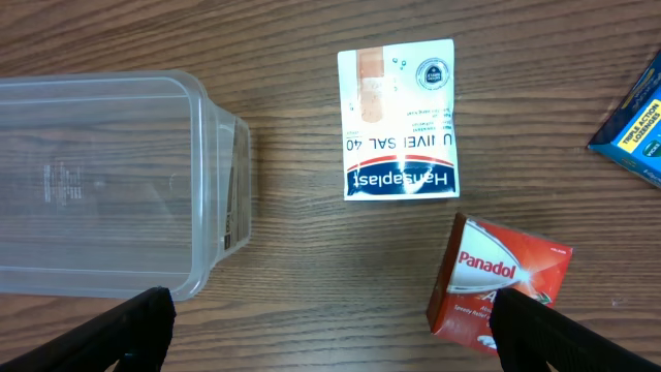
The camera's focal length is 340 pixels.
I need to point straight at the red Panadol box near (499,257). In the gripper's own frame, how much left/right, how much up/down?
The gripper should go 11.6 centimetres to the right and 6.9 centimetres down.
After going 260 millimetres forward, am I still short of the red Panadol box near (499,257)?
Nope
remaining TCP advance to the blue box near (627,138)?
Close to 13.4 centimetres.
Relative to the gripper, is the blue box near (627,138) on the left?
Nope
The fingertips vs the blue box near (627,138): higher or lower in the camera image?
The fingertips are lower in the camera image.
